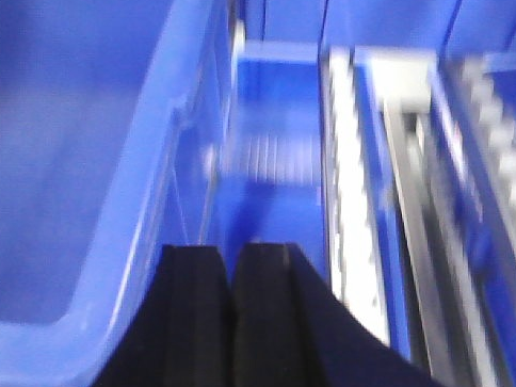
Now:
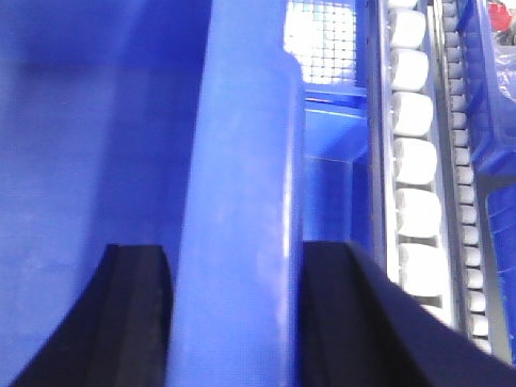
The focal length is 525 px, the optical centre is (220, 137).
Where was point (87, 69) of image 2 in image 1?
[128, 78]
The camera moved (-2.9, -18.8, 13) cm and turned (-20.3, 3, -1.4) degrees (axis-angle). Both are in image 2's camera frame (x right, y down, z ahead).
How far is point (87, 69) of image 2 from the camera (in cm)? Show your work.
Same point in image 1: (128, 78)
Lens distortion: small
Without the rotation = (128, 78) rotated by (20.3, -3, 1.4) degrees = (91, -132)
Disparity in y = -132 − 69 = -201 px
Pixels from centre = -132 − 137 = -269 px
Depth = (focal length × move down − pixels from centre × move ahead) ÷ disparity = (525 × (-18.8) − (-269) × 13) ÷ (-201) = (-9870 − (-3497)) ÷ (-201) = -6373 ÷ (-201) = 31.7 cm
